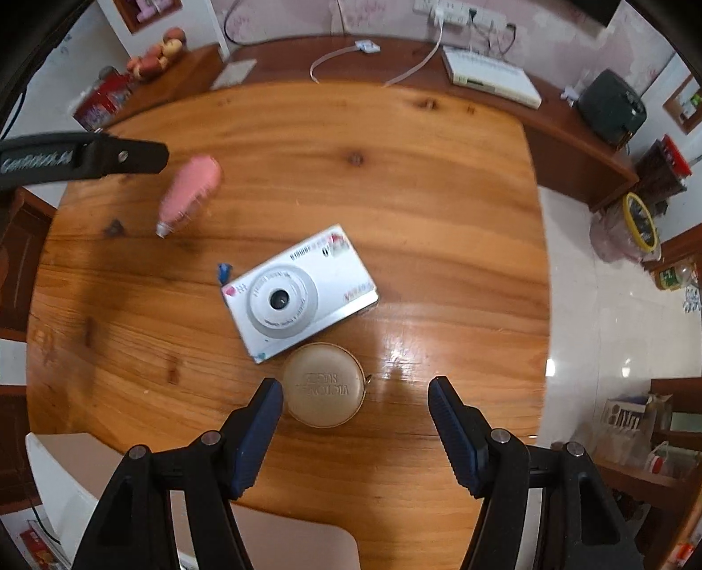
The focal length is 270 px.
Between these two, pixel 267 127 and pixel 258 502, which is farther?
pixel 267 127

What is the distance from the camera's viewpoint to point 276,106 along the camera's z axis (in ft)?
0.754

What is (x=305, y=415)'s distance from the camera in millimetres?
146

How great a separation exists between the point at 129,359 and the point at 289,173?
0.206 meters

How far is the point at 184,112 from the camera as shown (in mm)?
241

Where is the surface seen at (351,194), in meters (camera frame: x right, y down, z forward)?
(0.000, -0.068, 0.199)

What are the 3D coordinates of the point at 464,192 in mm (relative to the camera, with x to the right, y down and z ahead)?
(90, -76, 199)

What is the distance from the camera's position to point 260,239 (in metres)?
0.191

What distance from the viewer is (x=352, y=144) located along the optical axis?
0.696 ft

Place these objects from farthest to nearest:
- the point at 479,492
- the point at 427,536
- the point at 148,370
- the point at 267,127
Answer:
the point at 267,127
the point at 148,370
the point at 427,536
the point at 479,492

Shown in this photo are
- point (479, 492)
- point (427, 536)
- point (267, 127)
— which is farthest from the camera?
point (267, 127)

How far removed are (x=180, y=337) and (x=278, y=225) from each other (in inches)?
4.36

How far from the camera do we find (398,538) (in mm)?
132

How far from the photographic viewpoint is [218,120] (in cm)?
23.0

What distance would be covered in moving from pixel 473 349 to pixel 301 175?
0.595 feet

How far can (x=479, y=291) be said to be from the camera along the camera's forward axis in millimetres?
178

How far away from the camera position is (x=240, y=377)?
0.545ft

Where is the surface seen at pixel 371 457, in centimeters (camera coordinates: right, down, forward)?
(1.3, 11.1, 15.1)

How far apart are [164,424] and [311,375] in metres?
0.134

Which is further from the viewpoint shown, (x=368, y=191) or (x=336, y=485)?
(x=368, y=191)

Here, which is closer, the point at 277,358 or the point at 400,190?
the point at 277,358

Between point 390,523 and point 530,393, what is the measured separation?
0.456 feet

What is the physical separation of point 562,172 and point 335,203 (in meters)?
1.105
